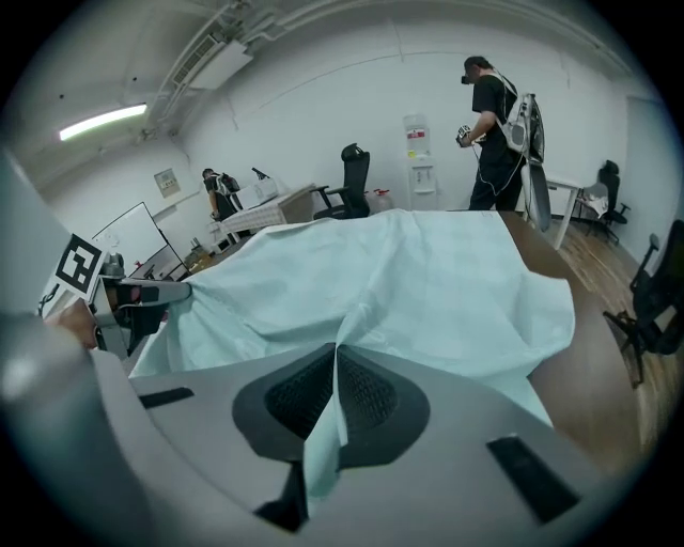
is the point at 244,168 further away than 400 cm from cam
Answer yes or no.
No.

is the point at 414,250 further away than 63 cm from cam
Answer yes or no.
No.

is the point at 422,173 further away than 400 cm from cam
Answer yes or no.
No.

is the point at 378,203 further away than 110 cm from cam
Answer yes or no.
Yes.

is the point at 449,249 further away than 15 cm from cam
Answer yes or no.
Yes.

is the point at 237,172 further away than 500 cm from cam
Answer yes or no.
No.

